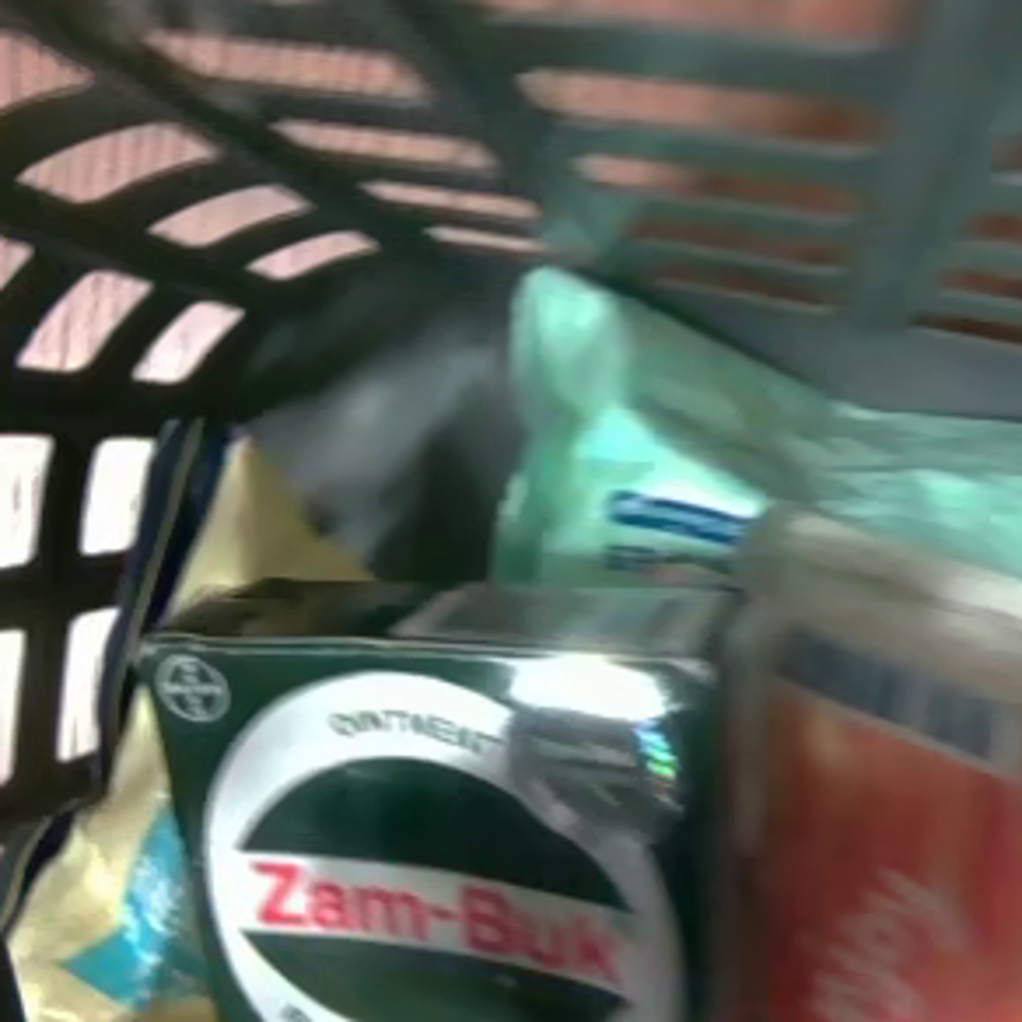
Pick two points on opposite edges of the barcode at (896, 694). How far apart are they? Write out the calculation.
Actual size ≈ 2.7 cm
Endpoints: (785, 648), (1008, 741)
Apparent size = √((1008 − 785)² + (741 − 648)²) = 242 px
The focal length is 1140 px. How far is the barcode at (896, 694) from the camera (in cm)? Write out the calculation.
Depth = focal length × actual size / apparent size = 1140 × 2.7 / 242 = 12.7 cm
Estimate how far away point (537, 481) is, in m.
0.160
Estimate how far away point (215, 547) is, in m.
0.155
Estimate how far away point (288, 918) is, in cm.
12.8
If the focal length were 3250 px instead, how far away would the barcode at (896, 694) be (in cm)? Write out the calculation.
Depth = focal length × actual size / apparent size = 3250 × 2.7 / 242 = 36.3 cm
